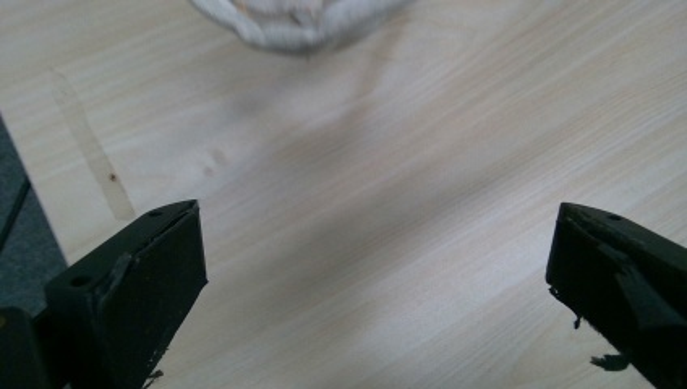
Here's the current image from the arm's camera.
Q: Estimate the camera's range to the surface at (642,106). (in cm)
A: around 20.0 centimeters
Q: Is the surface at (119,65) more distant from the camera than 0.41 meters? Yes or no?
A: no
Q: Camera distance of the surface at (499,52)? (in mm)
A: around 200 millimeters
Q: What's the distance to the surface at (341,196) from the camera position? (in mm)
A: around 179 millimeters
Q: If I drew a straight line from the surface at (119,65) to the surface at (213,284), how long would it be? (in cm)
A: around 12.4 centimeters
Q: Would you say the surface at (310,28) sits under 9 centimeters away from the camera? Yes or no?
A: no
